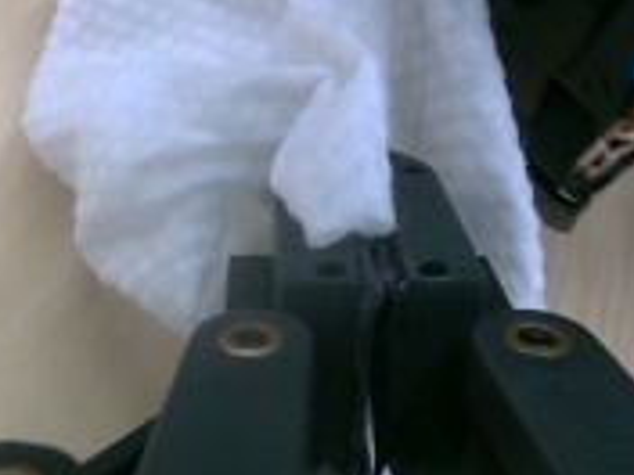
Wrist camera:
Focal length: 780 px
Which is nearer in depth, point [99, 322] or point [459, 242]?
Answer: point [459, 242]
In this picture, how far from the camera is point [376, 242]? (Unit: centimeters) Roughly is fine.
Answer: 9 cm
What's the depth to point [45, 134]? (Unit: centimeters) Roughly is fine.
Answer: 12 cm
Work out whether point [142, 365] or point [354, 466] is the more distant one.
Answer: point [142, 365]
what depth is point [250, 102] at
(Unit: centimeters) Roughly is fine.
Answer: 10 cm
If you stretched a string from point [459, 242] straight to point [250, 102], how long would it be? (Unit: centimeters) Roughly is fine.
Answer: 4 cm
